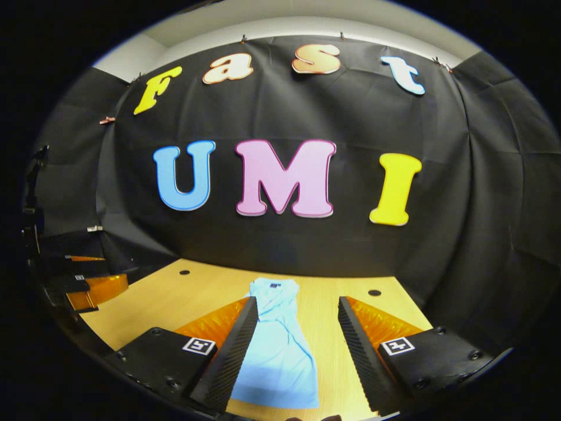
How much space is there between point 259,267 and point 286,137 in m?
0.623

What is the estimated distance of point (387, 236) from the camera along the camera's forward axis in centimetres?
65.2

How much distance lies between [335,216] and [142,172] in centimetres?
86.5

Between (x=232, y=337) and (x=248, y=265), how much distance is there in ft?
2.508

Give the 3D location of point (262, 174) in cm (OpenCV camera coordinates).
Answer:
(-6.7, -14.5, 65.1)

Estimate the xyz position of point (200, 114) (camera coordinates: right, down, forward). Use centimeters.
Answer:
(-33.4, -44.0, 61.5)

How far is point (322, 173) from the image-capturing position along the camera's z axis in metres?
0.630

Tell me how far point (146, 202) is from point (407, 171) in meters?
1.112

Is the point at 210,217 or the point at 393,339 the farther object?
the point at 210,217

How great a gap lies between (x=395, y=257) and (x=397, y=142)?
54.3 cm

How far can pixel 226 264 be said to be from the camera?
82.9 cm

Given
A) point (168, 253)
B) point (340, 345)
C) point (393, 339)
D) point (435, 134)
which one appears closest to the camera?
point (393, 339)

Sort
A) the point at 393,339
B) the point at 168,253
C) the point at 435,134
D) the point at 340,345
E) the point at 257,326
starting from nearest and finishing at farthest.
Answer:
the point at 393,339 < the point at 340,345 < the point at 257,326 < the point at 435,134 < the point at 168,253

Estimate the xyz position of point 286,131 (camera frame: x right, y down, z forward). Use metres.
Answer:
(0.015, -0.319, 0.613)

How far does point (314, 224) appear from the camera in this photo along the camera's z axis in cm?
68.5

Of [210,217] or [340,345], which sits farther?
[210,217]

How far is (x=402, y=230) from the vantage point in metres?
0.633

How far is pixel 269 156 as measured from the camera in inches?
24.90

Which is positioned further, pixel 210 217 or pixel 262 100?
pixel 210 217

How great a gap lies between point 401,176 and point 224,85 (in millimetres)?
822

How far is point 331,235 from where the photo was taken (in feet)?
2.262

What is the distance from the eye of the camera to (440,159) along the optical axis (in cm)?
52.1

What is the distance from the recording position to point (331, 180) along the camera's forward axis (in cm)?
63.4
